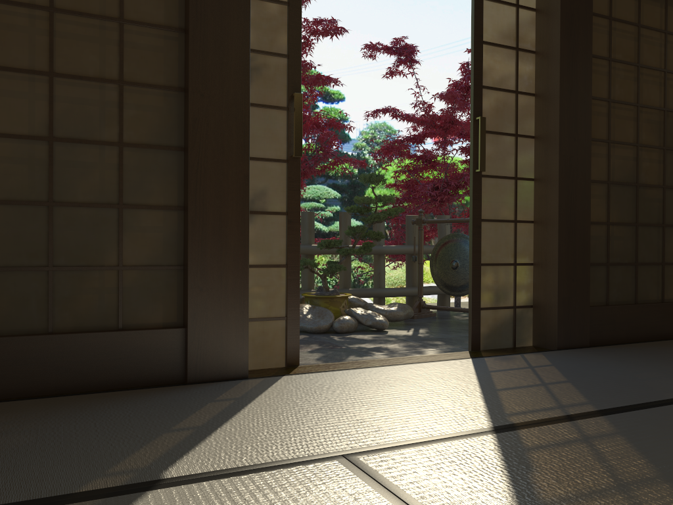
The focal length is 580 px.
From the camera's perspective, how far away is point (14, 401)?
6.85 feet

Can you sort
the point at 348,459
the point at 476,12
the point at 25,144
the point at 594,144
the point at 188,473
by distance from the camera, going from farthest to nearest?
the point at 594,144
the point at 476,12
the point at 25,144
the point at 348,459
the point at 188,473

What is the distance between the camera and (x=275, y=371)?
105 inches

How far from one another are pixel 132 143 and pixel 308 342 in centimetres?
215

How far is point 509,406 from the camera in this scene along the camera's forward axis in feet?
6.80

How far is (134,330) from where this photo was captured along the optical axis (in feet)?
7.71

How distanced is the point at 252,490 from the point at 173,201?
4.71ft

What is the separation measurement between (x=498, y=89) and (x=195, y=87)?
1.78 metres

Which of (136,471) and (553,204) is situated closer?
(136,471)

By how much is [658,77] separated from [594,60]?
576 millimetres

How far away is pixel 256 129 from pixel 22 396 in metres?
1.47

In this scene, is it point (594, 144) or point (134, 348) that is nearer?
point (134, 348)

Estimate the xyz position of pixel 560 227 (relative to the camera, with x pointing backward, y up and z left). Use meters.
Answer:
(-3.27, 0.14, -1.26)

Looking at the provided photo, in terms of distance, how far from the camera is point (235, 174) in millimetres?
2471

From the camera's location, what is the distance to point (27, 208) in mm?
2222

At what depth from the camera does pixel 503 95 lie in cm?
335

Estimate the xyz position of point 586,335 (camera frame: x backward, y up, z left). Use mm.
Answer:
(-3365, -476, -1444)

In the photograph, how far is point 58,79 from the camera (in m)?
2.26

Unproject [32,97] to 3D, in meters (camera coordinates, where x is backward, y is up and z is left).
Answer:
(-2.22, 0.59, 1.16)

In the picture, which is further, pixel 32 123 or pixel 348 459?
pixel 32 123

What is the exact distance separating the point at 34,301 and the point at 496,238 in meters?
2.36

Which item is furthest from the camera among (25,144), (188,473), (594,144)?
(594,144)

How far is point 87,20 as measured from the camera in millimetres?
2305
